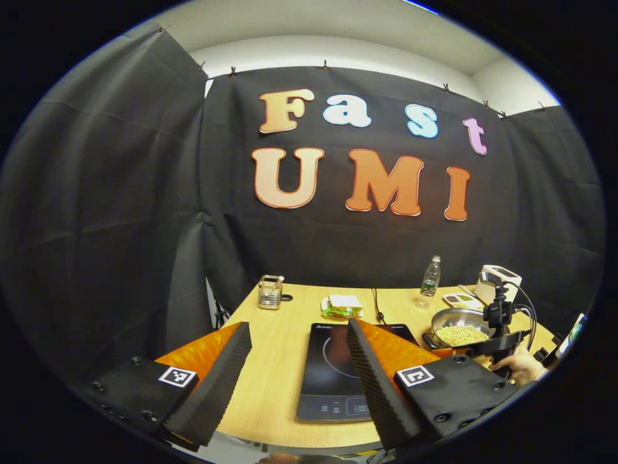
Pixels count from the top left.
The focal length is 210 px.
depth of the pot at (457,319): 0.483 m
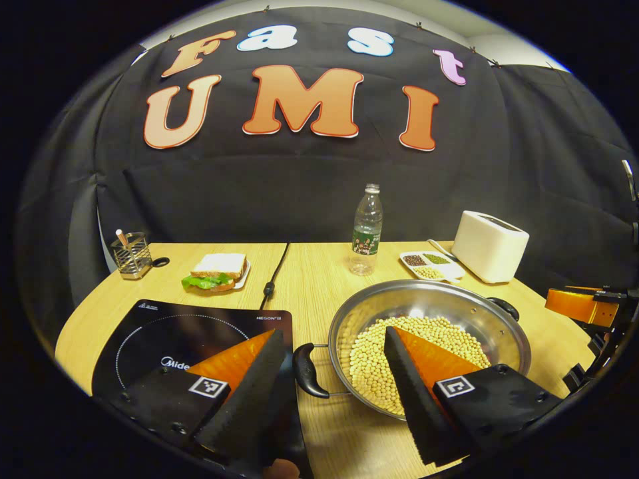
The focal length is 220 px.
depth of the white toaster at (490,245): 0.381 m
